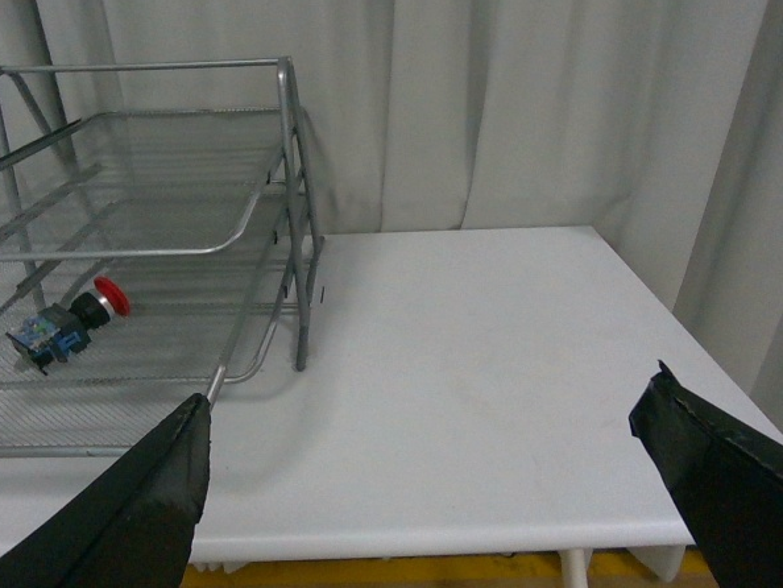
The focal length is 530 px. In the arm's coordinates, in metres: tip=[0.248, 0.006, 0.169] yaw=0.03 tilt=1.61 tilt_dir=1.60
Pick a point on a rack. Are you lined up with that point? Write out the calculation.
Rack: pixel (297, 239)
Spot straight below the gripper: below the image
Error right in the image ≈ -0.075 m
Error up in the image ≈ 0.387 m
Image right, in the arm's axes = (cos(yaw), sin(yaw)) = (cos(0.03), sin(0.03)) = (1.000, 0.030)
Image up, in the arm's axes = (-sin(yaw), cos(yaw)) = (-0.030, 1.000)
Move = error right · image right + error up · image up = -0.075 · (1.000, 0.030) + 0.387 · (-0.030, 1.000) = (-0.087, 0.385) m
Target = tip + move = (0.248, 0.006) + (-0.087, 0.385) = (0.161, 0.391) m
Distance to move = √((-0.087)² + 0.385²) = 0.395 m
Lined up (within 0.02 m)? 0.395 ≥ 0.02, so no
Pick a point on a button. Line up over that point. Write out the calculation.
Button: pixel (69, 321)
Spot straight below the gripper: below the image
Error right in the image ≈ -0.226 m
Error up in the image ≈ 0.243 m
Image right, in the arm's axes = (cos(yaw), sin(yaw)) = (cos(0.03), sin(0.03)) = (1.000, 0.030)
Image up, in the arm's axes = (-sin(yaw), cos(yaw)) = (-0.030, 1.000)
Move = error right · image right + error up · image up = -0.226 · (1.000, 0.030) + 0.243 · (-0.030, 1.000) = (-0.233, 0.236) m
Target = tip + move = (0.248, 0.006) + (-0.233, 0.236) = (0.015, 0.242) m
Distance to move = √((-0.233)² + 0.236²) = 0.332 m
Already lined up (within 0.02 m)? 0.332 ≥ 0.02, so no
